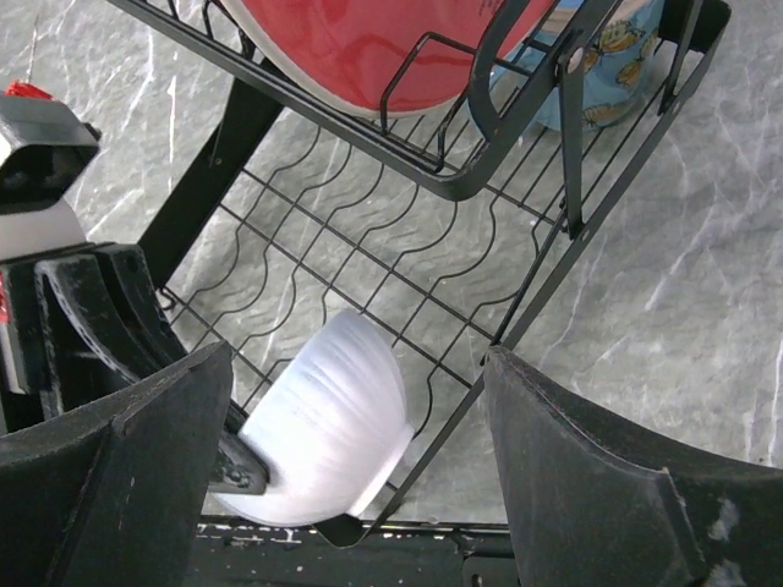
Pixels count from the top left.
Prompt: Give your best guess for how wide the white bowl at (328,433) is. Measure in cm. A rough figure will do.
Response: 10

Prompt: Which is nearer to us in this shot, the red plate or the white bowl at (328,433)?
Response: red plate

